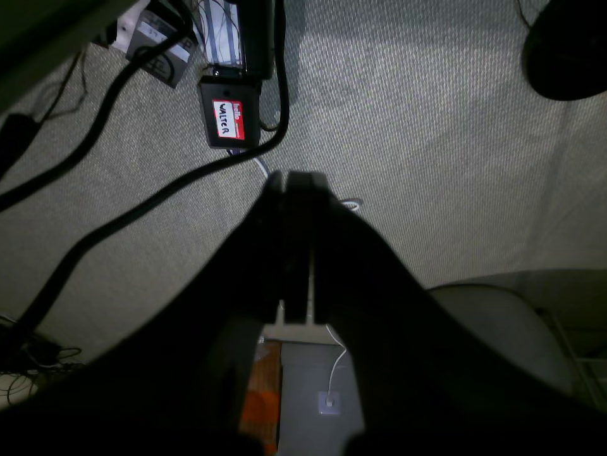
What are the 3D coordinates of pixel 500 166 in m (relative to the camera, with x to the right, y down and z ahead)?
(0.438, -0.136, 0.769)

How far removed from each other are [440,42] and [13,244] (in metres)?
1.196

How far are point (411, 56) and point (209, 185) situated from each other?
19.85 inches

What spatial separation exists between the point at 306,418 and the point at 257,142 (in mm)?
1171

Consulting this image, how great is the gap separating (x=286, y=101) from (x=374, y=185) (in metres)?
0.286

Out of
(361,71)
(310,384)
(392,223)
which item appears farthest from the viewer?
(310,384)

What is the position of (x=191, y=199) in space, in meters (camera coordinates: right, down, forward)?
(-0.276, -0.069, 0.851)

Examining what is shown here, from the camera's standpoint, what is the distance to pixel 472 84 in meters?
0.629

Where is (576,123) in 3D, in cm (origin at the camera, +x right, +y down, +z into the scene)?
(54.7, -20.8, 68.8)

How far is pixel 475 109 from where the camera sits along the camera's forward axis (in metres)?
0.666

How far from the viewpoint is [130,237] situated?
3.136ft

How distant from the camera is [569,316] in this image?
1.294 meters

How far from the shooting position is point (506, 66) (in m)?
0.605

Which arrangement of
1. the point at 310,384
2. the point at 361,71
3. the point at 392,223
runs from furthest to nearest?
the point at 310,384 > the point at 392,223 > the point at 361,71

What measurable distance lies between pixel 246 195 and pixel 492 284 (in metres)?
0.847

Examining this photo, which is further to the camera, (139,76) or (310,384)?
(310,384)

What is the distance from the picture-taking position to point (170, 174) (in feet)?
2.616

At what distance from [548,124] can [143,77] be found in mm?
787

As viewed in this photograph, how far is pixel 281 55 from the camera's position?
1.944 feet

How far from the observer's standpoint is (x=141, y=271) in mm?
1072

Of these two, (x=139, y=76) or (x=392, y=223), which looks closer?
(x=139, y=76)

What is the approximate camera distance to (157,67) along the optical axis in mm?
597

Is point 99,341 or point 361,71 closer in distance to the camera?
point 361,71
